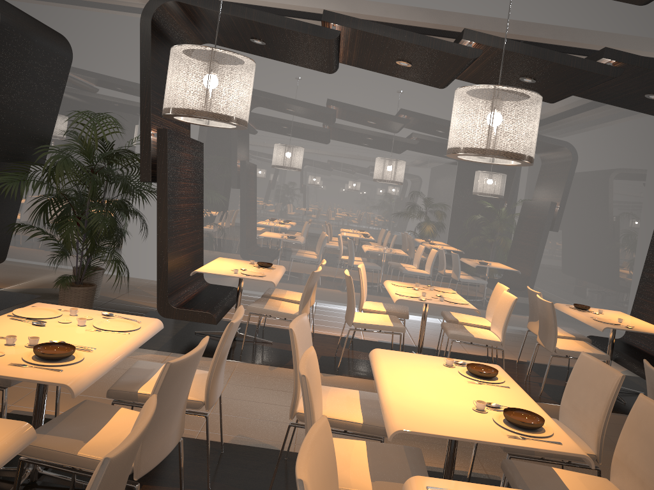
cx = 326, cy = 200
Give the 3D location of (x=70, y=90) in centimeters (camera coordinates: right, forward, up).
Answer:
(-363, 800, 156)

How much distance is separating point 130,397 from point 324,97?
18.9ft

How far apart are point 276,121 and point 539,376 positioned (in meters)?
4.67

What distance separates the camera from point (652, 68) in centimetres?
497

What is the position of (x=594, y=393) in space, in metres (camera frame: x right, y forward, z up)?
(1.43, 3.02, -1.03)

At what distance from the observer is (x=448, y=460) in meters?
2.70

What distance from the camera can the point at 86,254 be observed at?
5.48 meters

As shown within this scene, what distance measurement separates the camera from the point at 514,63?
528 centimetres

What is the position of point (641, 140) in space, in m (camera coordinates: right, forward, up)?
(4.43, 7.94, 0.84)

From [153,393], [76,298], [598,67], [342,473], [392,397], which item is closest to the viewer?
[153,393]

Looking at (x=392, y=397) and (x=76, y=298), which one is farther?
(x=76, y=298)

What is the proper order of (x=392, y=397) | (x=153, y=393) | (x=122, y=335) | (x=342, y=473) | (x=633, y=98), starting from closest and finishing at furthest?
(x=153, y=393)
(x=342, y=473)
(x=392, y=397)
(x=122, y=335)
(x=633, y=98)

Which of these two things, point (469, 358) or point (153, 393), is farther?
point (469, 358)

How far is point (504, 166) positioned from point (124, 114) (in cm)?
541

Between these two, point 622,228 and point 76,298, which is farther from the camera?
point 622,228

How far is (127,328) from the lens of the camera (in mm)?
3005

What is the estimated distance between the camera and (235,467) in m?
3.14

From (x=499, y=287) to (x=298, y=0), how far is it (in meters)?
4.28

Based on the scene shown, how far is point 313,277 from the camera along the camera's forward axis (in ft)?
17.0

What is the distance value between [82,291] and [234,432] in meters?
2.76

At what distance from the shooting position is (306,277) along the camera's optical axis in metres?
8.00

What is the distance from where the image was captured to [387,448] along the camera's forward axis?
2.55 m

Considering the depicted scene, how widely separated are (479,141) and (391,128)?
409 cm
